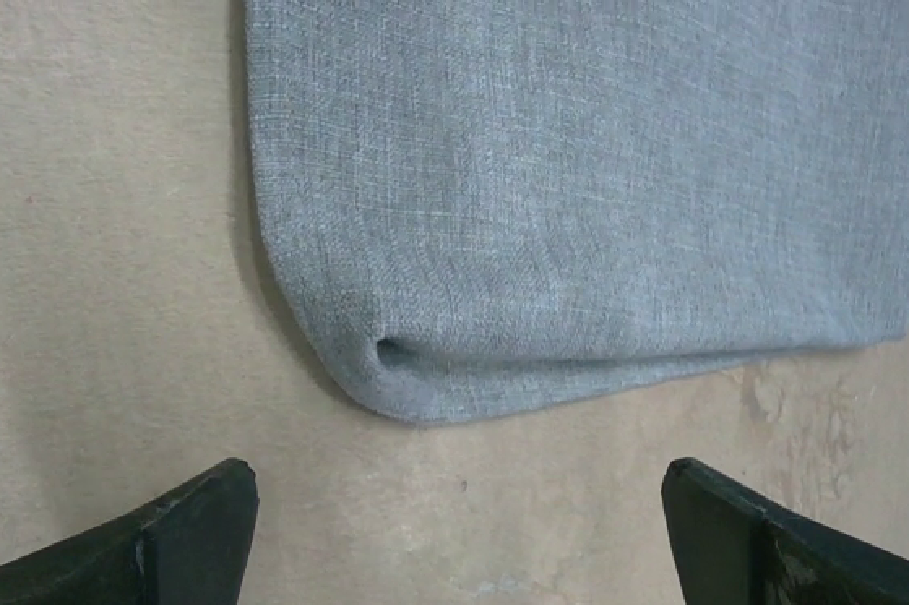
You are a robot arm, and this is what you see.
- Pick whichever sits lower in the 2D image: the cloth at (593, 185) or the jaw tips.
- the jaw tips
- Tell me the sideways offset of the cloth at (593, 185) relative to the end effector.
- 39 millimeters right
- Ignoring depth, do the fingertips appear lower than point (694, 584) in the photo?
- no
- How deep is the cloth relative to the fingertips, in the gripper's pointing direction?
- 99 millimeters
